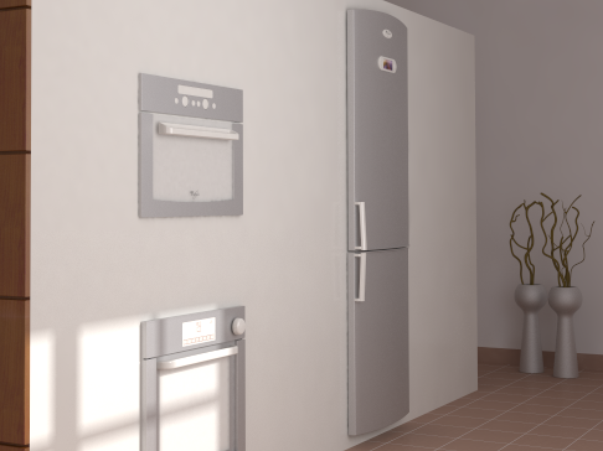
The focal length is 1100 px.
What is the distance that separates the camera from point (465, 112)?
608 centimetres

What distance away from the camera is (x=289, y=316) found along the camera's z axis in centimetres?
431

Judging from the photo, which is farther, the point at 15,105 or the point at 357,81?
the point at 357,81

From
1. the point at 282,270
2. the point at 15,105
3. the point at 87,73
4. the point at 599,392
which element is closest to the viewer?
the point at 15,105

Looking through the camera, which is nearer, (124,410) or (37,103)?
(37,103)

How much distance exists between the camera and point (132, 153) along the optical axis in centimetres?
341

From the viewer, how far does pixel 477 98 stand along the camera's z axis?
7.30 metres

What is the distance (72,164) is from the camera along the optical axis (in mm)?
3159

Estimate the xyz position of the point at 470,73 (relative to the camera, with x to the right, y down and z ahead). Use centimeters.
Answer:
(95, -85, 615)

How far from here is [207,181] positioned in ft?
12.4

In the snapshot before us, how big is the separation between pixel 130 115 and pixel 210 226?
573 millimetres

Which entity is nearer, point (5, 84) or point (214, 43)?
point (5, 84)

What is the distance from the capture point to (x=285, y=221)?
14.0 ft

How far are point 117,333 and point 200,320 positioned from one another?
426mm

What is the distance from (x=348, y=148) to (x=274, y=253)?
0.76 metres

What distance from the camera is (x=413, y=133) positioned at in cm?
542

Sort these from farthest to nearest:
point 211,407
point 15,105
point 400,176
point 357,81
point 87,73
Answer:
point 400,176 → point 357,81 → point 211,407 → point 87,73 → point 15,105

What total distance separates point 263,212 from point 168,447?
3.23 ft

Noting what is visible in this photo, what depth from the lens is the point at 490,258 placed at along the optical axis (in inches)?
287

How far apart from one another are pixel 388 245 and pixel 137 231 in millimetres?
1795

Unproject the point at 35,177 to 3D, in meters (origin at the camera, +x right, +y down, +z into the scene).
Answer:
(-0.73, -0.13, 3.02)

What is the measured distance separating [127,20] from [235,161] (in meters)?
0.75

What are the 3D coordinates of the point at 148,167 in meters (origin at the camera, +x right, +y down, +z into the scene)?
(-0.48, -0.18, 3.46)
